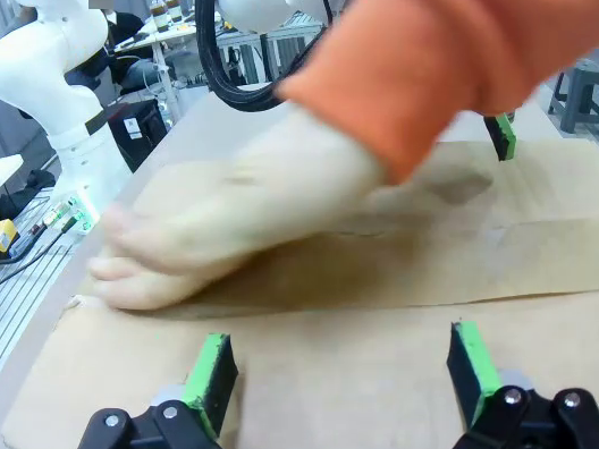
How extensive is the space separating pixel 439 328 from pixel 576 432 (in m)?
0.083

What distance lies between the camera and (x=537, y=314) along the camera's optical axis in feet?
0.481

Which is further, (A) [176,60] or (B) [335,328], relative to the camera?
(A) [176,60]

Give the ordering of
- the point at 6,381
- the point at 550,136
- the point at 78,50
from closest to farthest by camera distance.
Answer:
the point at 6,381 < the point at 550,136 < the point at 78,50

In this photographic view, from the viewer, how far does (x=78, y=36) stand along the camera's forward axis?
57.6 cm

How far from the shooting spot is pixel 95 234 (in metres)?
0.454

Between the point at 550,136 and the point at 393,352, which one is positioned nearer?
the point at 393,352

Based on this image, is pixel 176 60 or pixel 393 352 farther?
pixel 176 60

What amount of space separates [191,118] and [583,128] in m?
2.242

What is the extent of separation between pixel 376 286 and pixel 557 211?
112mm

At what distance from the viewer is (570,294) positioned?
0.149m

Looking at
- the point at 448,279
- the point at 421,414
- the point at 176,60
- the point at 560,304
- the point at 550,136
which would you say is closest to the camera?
the point at 421,414

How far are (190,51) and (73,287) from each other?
2.118 m

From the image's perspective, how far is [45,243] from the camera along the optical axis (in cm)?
69.7

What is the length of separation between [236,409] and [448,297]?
9.7 cm

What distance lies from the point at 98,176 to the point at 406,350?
2.173 feet

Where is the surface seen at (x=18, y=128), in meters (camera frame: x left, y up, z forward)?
(2.562, 0.851, 3.067)

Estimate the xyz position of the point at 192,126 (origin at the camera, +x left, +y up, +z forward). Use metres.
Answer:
(0.179, 0.162, 0.656)

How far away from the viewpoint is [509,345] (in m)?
0.139

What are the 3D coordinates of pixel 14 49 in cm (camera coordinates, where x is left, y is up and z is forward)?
(42.3, 25.2, 46.3)

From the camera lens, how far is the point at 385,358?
14.6 cm

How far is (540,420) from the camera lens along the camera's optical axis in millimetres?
82

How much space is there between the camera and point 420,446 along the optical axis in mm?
115
